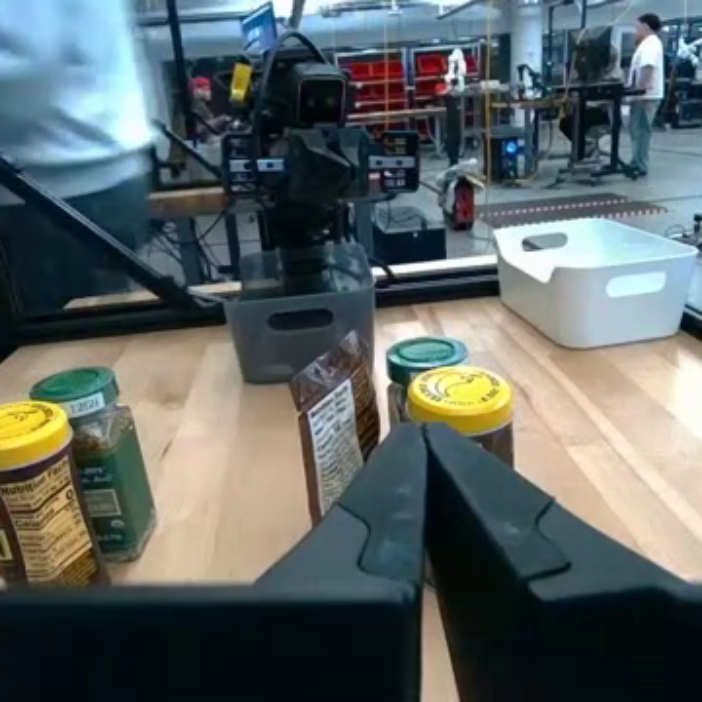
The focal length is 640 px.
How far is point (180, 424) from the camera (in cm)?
52.2
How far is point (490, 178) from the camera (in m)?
5.465
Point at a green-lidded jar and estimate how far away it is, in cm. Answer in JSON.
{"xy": [82, 389], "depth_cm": 33.3}
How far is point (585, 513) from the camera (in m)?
0.371
